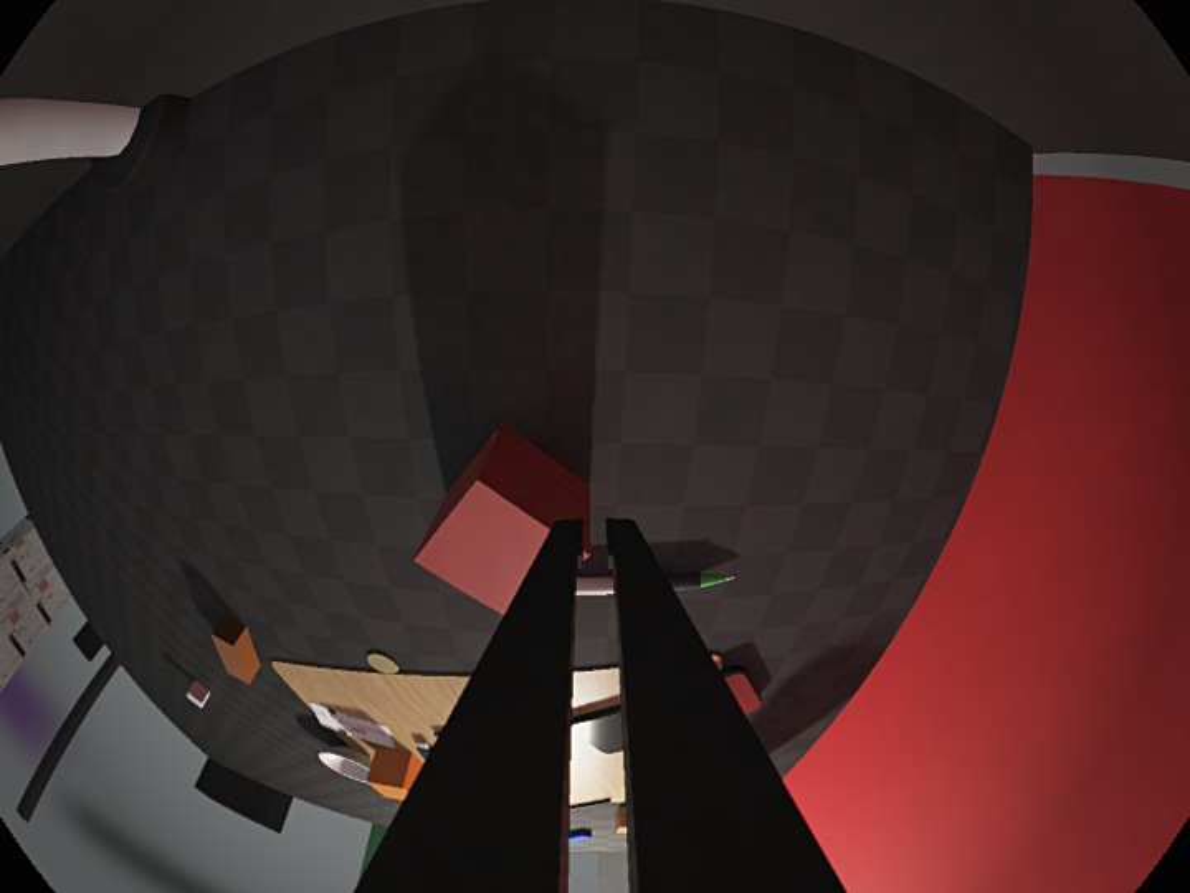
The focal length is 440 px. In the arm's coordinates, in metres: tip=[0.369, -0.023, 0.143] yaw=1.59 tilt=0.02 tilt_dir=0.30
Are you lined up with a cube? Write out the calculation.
Cube: pixel (501, 518)
Going straight down, the gripper lands at: (592, 411)
Offset right in the image ≈ -0.033 m
Offset up in the image ≈ -0.020 m
Image right, in the arm's axes = (cos(yaw), sin(yaw)) = (cos(1.59), sin(1.59)) = (-0.019, 1.000)
Image up, in the arm's axes = (-sin(yaw), cos(yaw)) = (-1.000, -0.019)
Move = offset right × image right + offset up × image up = -0.033 × (-0.019, 1.000) + (-0.020) × (-1.000, -0.019) = (0.021, -0.033) m
Goal = tip + move = (0.369, -0.023) + (0.021, -0.033) = (0.390, -0.056) m
Distance to move = √(0.021² + (-0.033)²) = 0.039 m
Lined up (within 0.02 m)? 0.039 ≥ 0.02, so no
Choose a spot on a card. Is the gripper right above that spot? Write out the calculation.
Card: pixel (352, 726)
Going straight down, the gripper lands at: (592, 411)
Offset right in the image ≈ -0.244 m
Offset up in the image ≈ -0.321 m
Image right, in the arm's axes = (cos(yaw), sin(yaw)) = (cos(1.59), sin(1.59)) = (-0.019, 1.000)
Image up, in the arm's axes = (-sin(yaw), cos(yaw)) = (-1.000, -0.019)
Move = offset right × image right + offset up × image up = -0.244 × (-0.019, 1.000) + (-0.321) × (-1.000, -0.019) = (0.326, -0.238) m
Goal = tip + move = (0.369, -0.023) + (0.326, -0.238) = (0.695, -0.261) m
Distance to move = √(0.326² + (-0.238)²) = 0.404 m
Lined up (within 0.02 m)? 0.404 ≥ 0.02, so no
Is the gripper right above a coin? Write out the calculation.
Coin: pixel (382, 662)
Going straight down, the gripper lands at: (592, 411)
Offset right in the image ≈ -0.159 m
Offset up in the image ≈ -0.191 m
Image right, in the arm's axes = (cos(yaw), sin(yaw)) = (cos(1.59), sin(1.59)) = (-0.019, 1.000)
Image up, in the arm's axes = (-sin(yaw), cos(yaw)) = (-1.000, -0.019)
Move = offset right × image right + offset up × image up = -0.159 × (-0.019, 1.000) + (-0.191) × (-1.000, -0.019) = (0.194, -0.155) m
Goal = tip + move = (0.369, -0.023) + (0.194, -0.155) = (0.563, -0.178) m
Distance to move = √(0.194² + (-0.155)²) = 0.248 m
Lined up (within 0.02 m)? 0.248 ≥ 0.02, so no
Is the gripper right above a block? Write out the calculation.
Block: pixel (235, 649)
Going straight down, the gripper lands at: (592, 411)
Offset right in the image ≈ -0.302 m
Offset up in the image ≈ -0.188 m
Image right, in the arm's axes = (cos(yaw), sin(yaw)) = (cos(1.59), sin(1.59)) = (-0.019, 1.000)
Image up, in the arm's axes = (-sin(yaw), cos(yaw)) = (-1.000, -0.019)
Move = offset right × image right + offset up × image up = -0.302 × (-0.019, 1.000) + (-0.188) × (-1.000, -0.019) = (0.194, -0.298) m
Goal = tip + move = (0.369, -0.023) + (0.194, -0.298) = (0.563, -0.321) m
Distance to move = √(0.194² + (-0.298)²) = 0.356 m
Lined up (within 0.02 m)? 0.356 ≥ 0.02, so no
